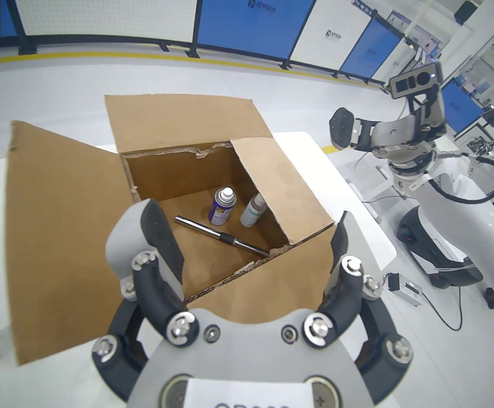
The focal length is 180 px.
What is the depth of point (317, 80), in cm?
307.7
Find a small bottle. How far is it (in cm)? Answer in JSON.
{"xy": [256, 206], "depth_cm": 38.3}
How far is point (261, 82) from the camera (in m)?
2.329
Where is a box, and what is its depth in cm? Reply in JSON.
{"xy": [180, 148], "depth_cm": 31.9}
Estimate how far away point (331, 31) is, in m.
2.637
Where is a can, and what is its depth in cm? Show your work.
Location: (225, 199)
Opposite edges: (212, 203), (231, 209)
Apparent size = √((231 - 212)² + (209 - 203)²) = 20 px
Actual size ≈ 3.9 cm
Distance from the camera = focal length × actual size / apparent size = 180 × 3.9 / 20 = 35.1 cm
